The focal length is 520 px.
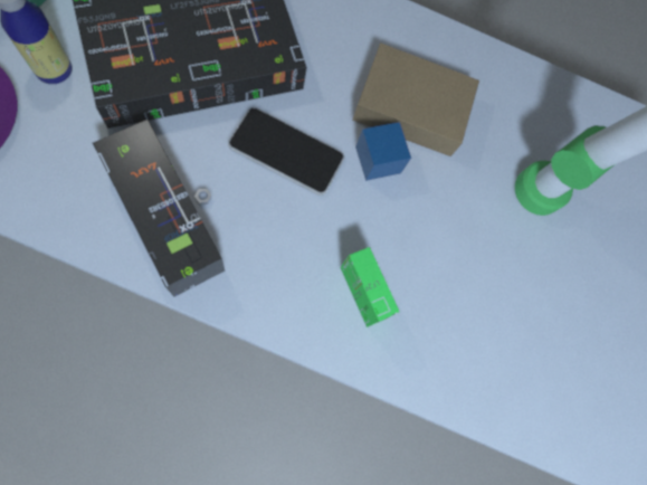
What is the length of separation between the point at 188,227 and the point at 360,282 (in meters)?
0.216

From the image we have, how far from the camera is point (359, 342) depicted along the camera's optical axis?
0.677m

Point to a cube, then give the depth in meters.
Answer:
(382, 151), 0.695 meters

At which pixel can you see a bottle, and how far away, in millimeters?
(31, 35), 624 millimeters

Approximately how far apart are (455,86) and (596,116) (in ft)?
0.842

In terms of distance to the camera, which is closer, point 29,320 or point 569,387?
point 569,387

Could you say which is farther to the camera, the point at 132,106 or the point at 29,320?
the point at 29,320

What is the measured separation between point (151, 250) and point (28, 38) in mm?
301

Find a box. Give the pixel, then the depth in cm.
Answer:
[417,100], 73.4 cm

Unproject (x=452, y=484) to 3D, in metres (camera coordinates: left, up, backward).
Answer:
(-0.315, -0.593, -1.280)

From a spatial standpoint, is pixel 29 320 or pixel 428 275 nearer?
pixel 428 275

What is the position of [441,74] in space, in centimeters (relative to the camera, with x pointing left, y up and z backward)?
(-17.3, 24.5, -75.1)

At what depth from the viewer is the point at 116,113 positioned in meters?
0.683

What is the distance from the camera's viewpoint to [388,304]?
622 millimetres

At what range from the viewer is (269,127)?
2.409ft

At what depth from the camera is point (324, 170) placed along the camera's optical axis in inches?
28.64

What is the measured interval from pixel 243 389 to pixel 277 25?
875mm

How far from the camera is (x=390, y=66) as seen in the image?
743 millimetres

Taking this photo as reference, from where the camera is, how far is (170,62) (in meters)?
0.688

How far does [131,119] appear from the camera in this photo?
70.5cm
